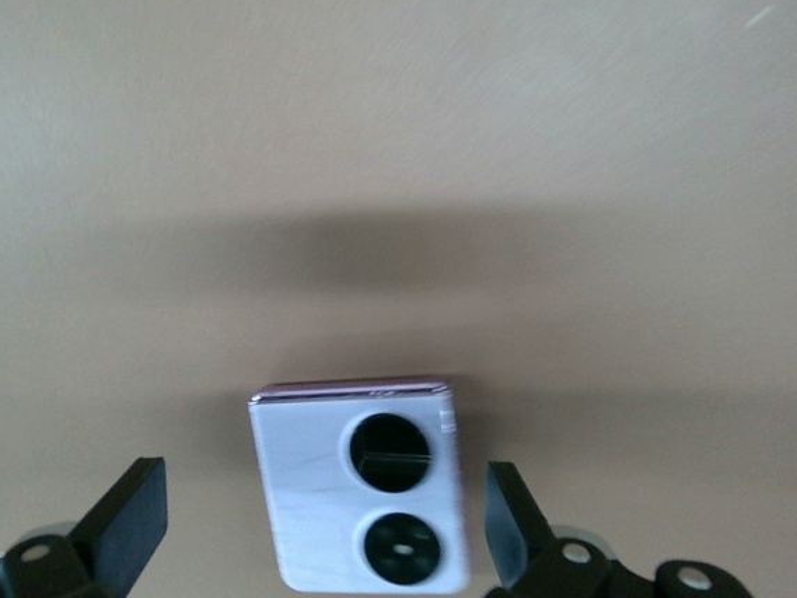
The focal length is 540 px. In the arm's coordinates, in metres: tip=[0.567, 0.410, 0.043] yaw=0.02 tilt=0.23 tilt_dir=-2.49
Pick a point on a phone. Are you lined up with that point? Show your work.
Phone: pixel (360, 488)
Spot straight below the gripper: (348, 424)
Error right in the picture ≈ 0.004 m
Error up in the picture ≈ -0.025 m
Picture right, in the arm's axes = (cos(yaw), sin(yaw)) = (cos(0.02), sin(0.02)) = (1.000, 0.020)
Picture up, in the arm's axes = (-sin(yaw), cos(yaw)) = (-0.020, 1.000)
Move = error right × picture right + error up × picture up = 0.004 × (1.000, 0.020) + (-0.025) × (-0.020, 1.000) = (0.005, -0.025) m
Goal = tip + move = (0.567, 0.410) + (0.005, -0.025) = (0.572, 0.385) m
Distance to move = √(0.005² + (-0.025)²) = 0.025 m
Lined up (within 0.02 m)? 0.025 ≥ 0.02, so no
